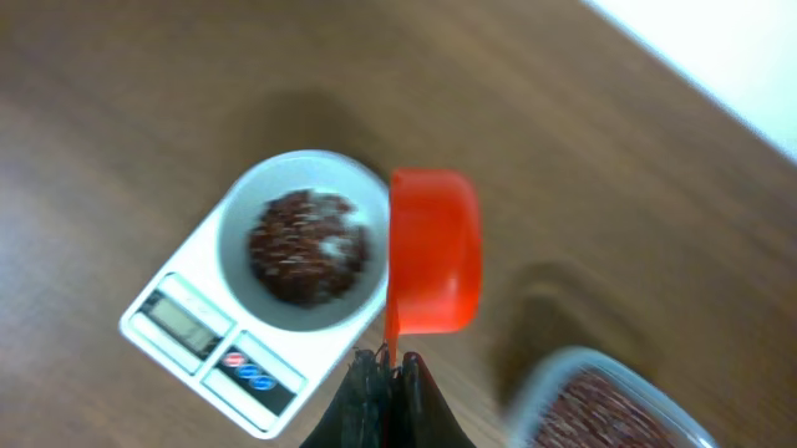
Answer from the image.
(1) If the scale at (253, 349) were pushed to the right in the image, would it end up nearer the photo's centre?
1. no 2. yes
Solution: 2. yes
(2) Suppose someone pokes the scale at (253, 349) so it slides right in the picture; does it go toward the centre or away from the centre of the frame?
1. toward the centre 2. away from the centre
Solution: 1. toward the centre
